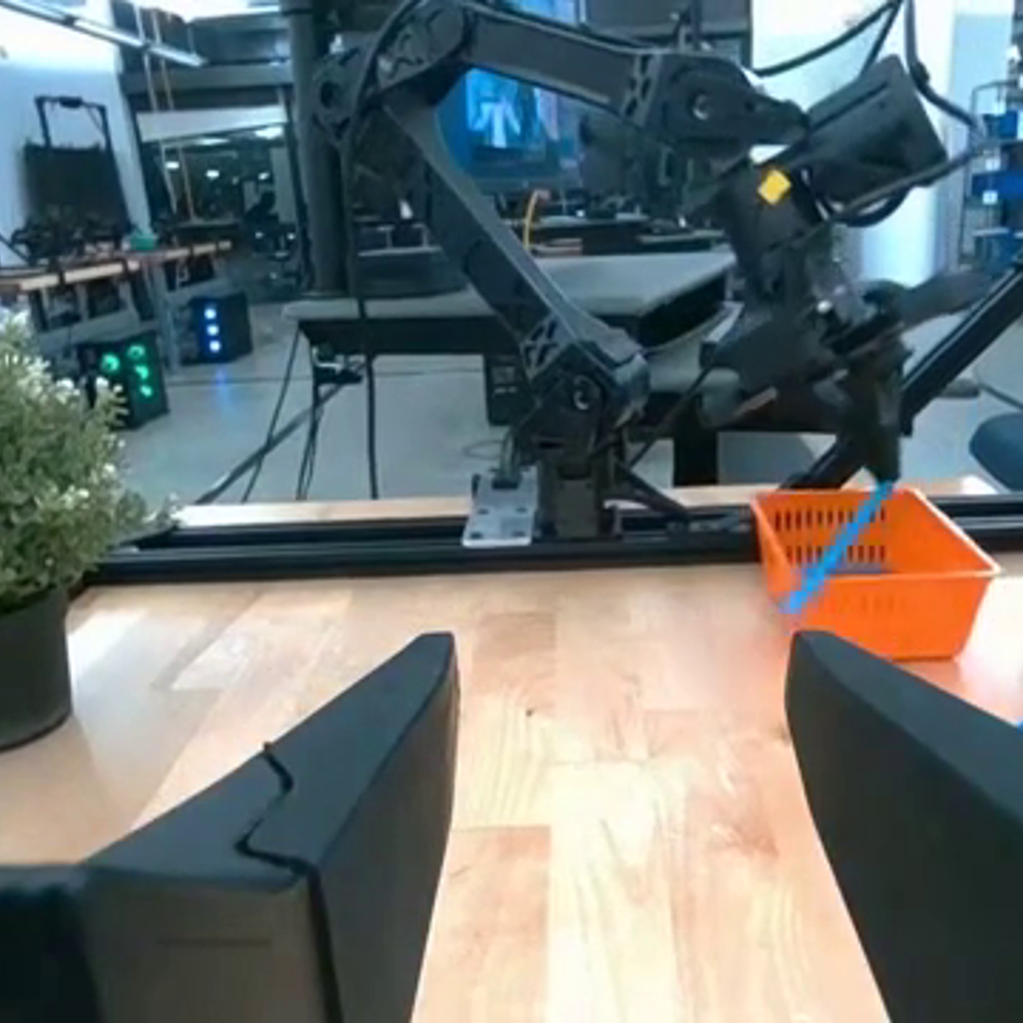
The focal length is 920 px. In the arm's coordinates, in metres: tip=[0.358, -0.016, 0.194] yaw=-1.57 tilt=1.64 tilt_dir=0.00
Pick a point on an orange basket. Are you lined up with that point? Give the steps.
Orange basket: at (902, 595)
Spot straight below the gripper: below the image
Error right in the image: about 0.172 m
Error up in the image: about 0.366 m
Image right, in the arm's axes = (cos(yaw), sin(yaw)) = (cos(-1.57), sin(-1.57)) = (0.001, -1.000)
Image up, in the arm's axes = (-sin(yaw), cos(yaw)) = (1.000, 0.001)
Move = error right * image right + error up * image up = 0.172 * (0.001, -1.000) + 0.366 * (1.000, 0.001) = (0.366, -0.172) m
Goal = tip + move = (0.358, -0.016) + (0.366, -0.172) = (0.724, -0.188) m
Distance to move = sqrt(0.366^2 + (-0.172)^2) = 0.404 m
Lined up (within 0.02 m)? 0.404 >= 0.02, so no
